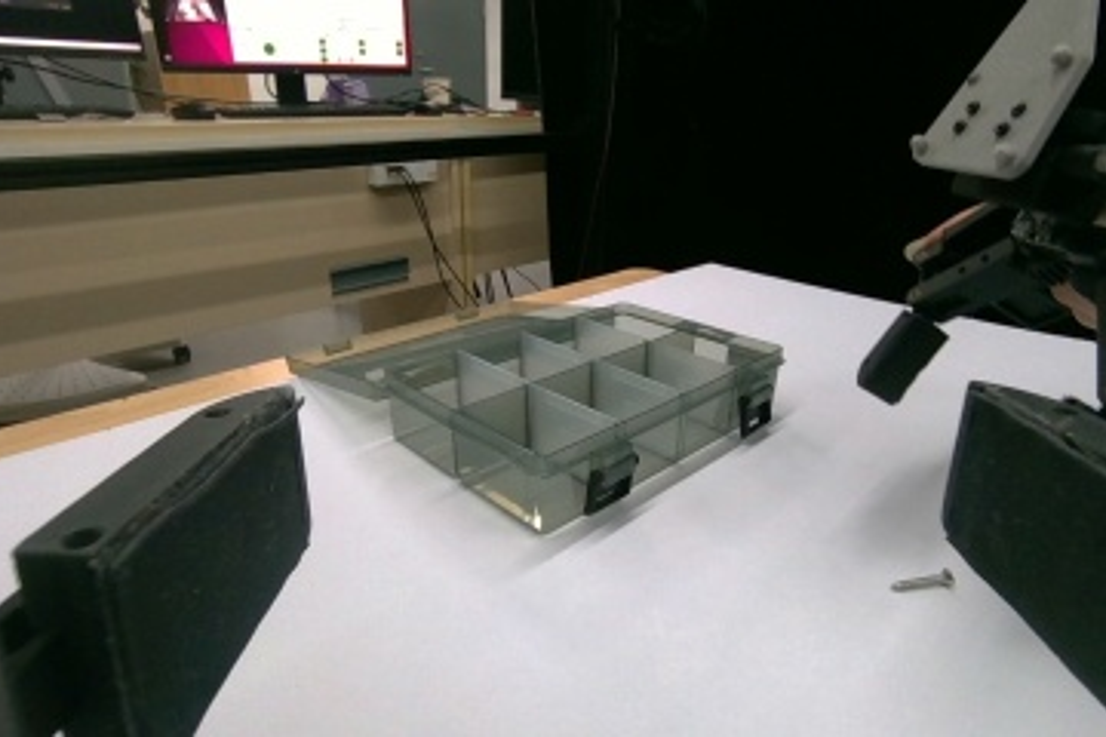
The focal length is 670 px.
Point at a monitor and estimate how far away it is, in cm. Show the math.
Pixel: (287, 38)
Edge pixels: (158, 52), (410, 52)
Size in pixels = 410 − 158 = 252 px
Physical size ≈ 59.2 cm
Depth = focal length × physical size / size in pixels = 670 × 59.2 / 252 = 157.4 cm
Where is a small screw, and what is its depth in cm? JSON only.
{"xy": [944, 578], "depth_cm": 26.8}
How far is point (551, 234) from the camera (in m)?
1.77
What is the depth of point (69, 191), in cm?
113.0
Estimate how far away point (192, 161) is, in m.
1.16
